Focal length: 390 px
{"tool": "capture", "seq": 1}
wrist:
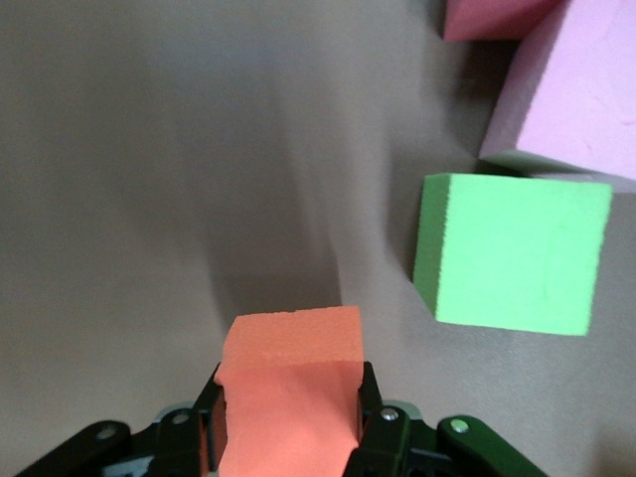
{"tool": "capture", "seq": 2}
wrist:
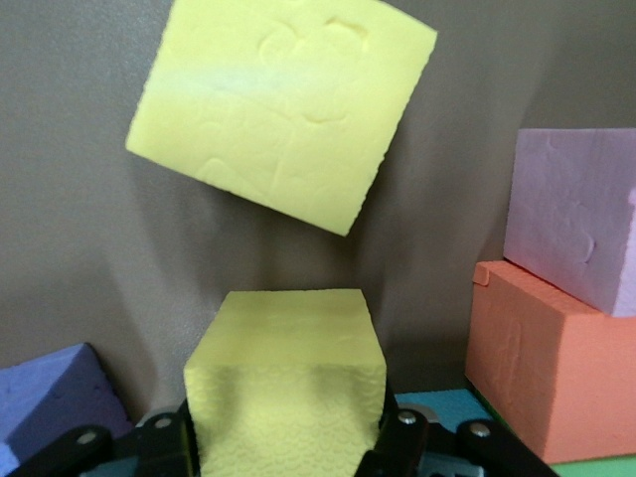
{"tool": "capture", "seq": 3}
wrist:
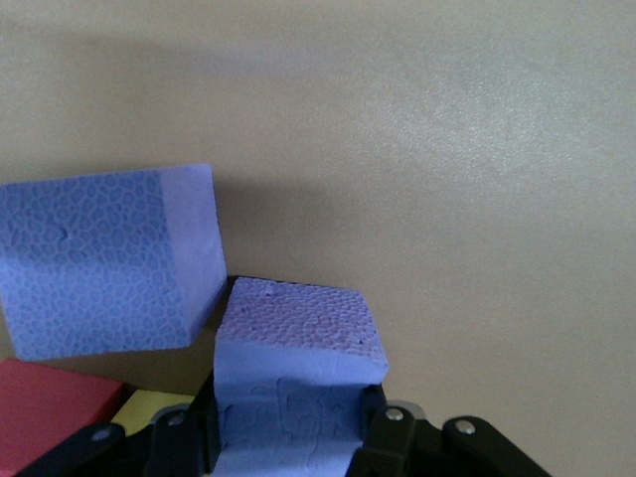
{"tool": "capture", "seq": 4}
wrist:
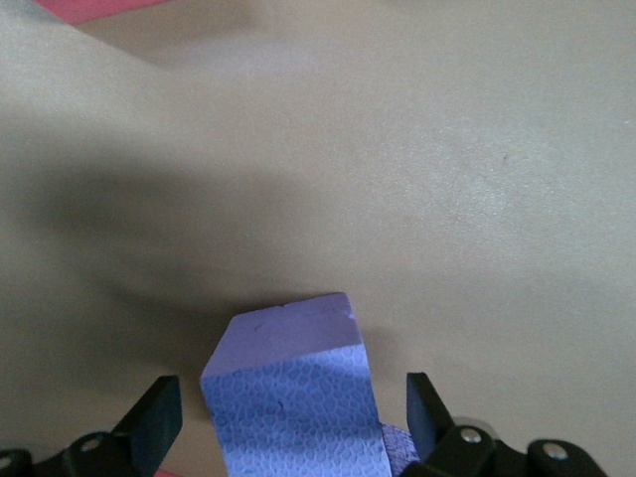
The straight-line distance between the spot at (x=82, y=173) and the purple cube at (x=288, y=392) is 14.1 cm.
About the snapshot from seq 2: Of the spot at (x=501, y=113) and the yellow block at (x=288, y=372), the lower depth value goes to the yellow block at (x=288, y=372).
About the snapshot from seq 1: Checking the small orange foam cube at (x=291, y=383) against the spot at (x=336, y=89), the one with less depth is the small orange foam cube at (x=291, y=383).
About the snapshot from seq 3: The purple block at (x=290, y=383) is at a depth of 12.4 cm.
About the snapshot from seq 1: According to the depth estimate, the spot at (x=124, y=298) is 23.6 cm from the camera.
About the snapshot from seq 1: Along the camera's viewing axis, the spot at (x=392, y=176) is 20.8 cm out.
